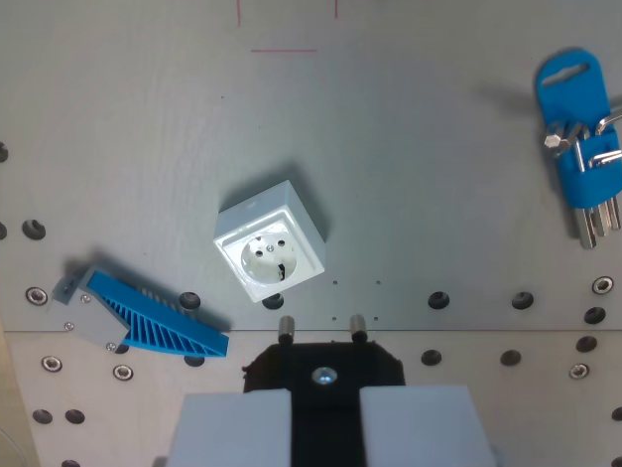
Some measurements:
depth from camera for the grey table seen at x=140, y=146 443 mm.
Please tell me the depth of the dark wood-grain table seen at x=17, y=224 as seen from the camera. I'd need a view that shows the dark wood-grain table, and this one doesn't.
